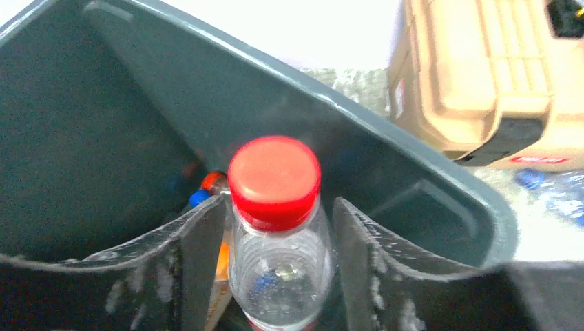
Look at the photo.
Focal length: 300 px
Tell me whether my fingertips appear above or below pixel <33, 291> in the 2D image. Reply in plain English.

The fingertips appear above pixel <33, 291> in the 2D image.

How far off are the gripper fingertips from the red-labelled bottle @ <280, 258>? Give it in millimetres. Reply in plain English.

Measured at the fingertips, my distance to the red-labelled bottle @ <280, 258> is 27 mm.

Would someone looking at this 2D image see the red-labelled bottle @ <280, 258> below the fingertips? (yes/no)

Yes.

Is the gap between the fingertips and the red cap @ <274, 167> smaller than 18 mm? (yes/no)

No.

